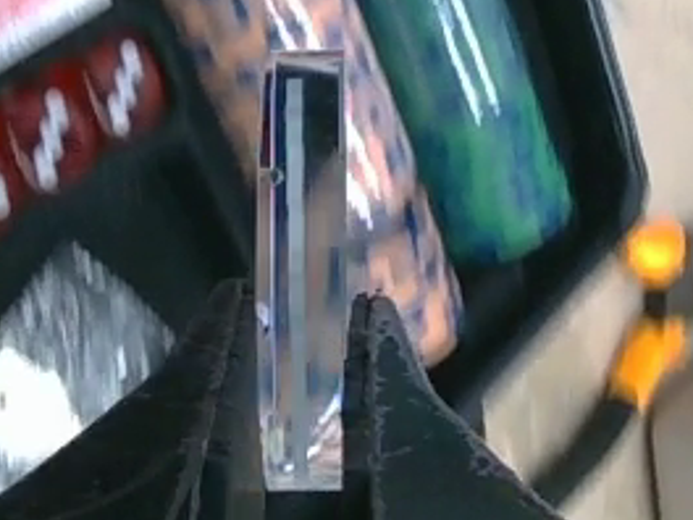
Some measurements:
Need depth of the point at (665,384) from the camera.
About 42.8 centimetres.
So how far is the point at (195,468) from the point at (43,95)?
About 13.8 centimetres.
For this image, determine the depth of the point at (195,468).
About 9.1 centimetres.
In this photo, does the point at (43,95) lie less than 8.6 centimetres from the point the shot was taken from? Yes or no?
No.
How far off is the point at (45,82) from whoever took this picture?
About 21.3 centimetres.
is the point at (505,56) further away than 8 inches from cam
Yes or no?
Yes.
